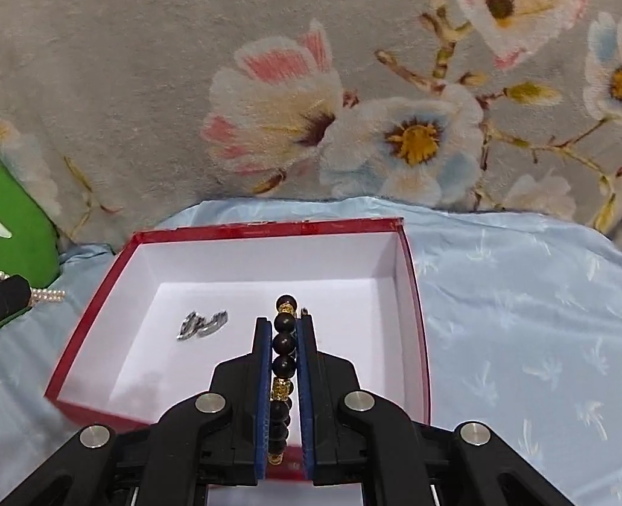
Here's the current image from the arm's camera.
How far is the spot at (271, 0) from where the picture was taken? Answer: The depth is 30.8 centimetres.
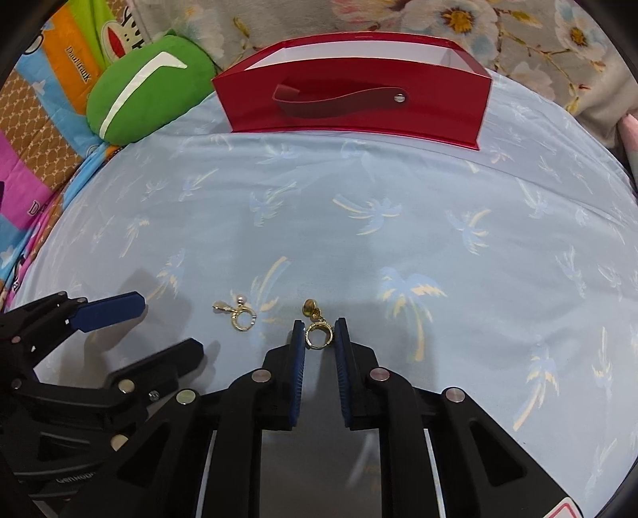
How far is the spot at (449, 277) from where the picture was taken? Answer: The depth is 13.7 centimetres.
